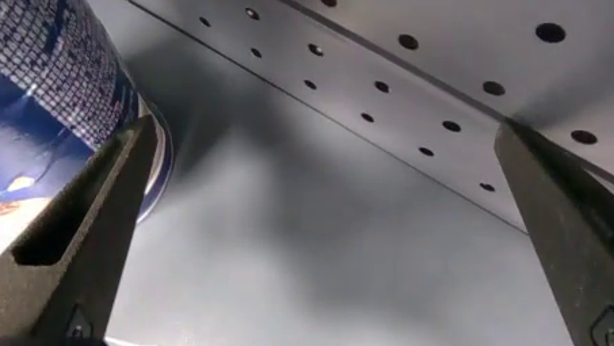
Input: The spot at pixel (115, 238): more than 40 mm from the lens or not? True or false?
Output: True.
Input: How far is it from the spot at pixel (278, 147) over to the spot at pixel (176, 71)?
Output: 57 mm.
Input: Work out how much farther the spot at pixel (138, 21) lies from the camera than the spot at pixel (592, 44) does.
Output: 111 mm.
